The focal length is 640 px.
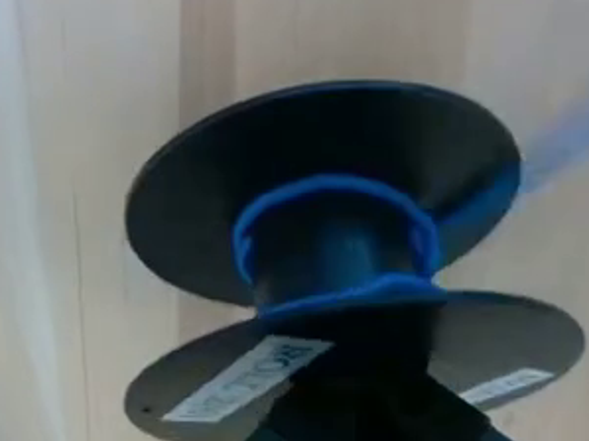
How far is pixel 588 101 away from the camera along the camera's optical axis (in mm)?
127

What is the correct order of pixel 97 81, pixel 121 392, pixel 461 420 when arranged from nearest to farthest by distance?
pixel 461 420, pixel 97 81, pixel 121 392

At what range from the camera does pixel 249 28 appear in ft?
0.415

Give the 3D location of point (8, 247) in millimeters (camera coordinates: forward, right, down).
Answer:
(142, -64, 6)

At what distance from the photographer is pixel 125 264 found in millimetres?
142

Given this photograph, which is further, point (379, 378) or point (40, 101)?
point (40, 101)

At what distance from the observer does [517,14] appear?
12.4 centimetres

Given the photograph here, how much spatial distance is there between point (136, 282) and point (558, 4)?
0.102m

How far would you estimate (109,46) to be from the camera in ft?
0.422

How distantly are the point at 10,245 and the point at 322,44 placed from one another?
0.266 ft

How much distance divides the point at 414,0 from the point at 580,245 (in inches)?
2.39

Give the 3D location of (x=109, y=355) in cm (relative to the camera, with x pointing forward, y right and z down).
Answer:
(14.8, -4.4, 3.2)

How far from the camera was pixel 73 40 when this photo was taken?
0.422ft

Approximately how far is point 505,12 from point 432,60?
15mm

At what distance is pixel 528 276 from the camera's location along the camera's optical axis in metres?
0.138

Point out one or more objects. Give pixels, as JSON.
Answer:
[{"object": "black spool", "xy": [324, 205]}]

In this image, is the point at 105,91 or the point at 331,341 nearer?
the point at 331,341

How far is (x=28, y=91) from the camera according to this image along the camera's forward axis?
13.2cm
